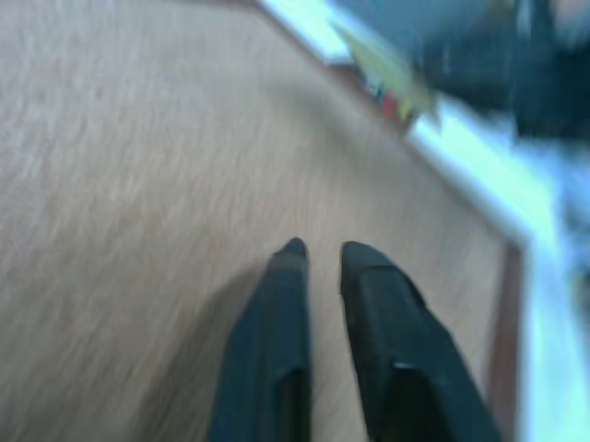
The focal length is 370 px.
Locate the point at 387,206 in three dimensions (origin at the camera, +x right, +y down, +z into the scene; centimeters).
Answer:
(5.1, -0.9, 19.8)

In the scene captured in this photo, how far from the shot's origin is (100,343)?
80 mm

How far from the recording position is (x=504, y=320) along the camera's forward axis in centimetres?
19.2

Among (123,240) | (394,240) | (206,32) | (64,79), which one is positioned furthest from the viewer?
(206,32)

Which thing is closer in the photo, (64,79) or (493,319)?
(64,79)

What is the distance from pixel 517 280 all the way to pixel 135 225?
234 mm

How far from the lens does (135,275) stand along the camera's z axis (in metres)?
0.094

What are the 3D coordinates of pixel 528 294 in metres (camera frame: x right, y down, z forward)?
(0.152, 0.046, 0.233)

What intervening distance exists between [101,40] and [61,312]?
11.7 centimetres

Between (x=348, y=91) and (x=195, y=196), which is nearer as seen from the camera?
(x=195, y=196)

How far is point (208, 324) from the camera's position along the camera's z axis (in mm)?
95

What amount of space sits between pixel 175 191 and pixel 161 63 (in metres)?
0.079

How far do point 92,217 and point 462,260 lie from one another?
0.661ft

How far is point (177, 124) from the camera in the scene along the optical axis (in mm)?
136

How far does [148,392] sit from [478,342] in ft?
0.489

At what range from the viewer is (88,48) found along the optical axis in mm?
137

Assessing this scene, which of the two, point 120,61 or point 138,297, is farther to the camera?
point 120,61

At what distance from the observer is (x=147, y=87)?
0.461ft

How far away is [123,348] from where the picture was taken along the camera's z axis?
82 millimetres

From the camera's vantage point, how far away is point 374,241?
0.559 feet

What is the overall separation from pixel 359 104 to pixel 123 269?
22.9 cm

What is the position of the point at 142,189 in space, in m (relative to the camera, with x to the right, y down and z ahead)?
(-0.055, -0.013, 0.131)

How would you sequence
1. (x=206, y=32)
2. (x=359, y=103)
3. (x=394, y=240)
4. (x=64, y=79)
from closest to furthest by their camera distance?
(x=64, y=79) → (x=394, y=240) → (x=206, y=32) → (x=359, y=103)
